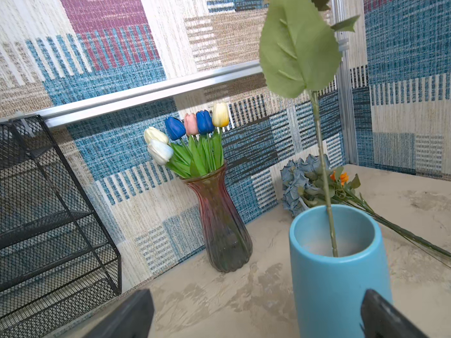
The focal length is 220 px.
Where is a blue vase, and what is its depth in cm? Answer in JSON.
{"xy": [332, 282], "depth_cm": 15.1}
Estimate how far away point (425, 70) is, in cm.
56.7
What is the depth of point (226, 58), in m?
0.551
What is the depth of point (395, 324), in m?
0.073
